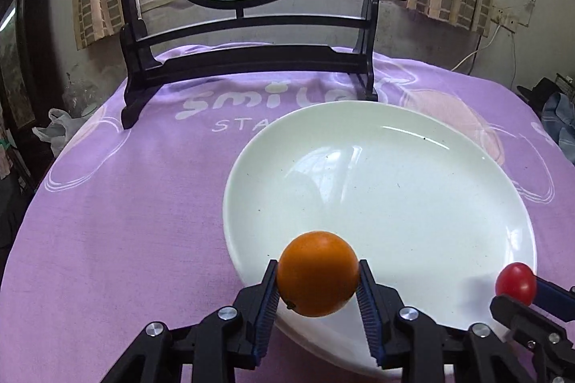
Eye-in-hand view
Operator: Tell me the width of the orange near (317,271) in the real world. Use centimeters. Reply in plain English.
Robot: The real width of the orange near (317,271) is roughly 3.5 centimetres.
Operator: distance from the red tomato near (518,282) to the purple cloth near (119,246) (centimeters)? Reply in plain English.
Robot: The estimated distance from the purple cloth near (119,246) to the red tomato near (518,282) is 28.2 centimetres.
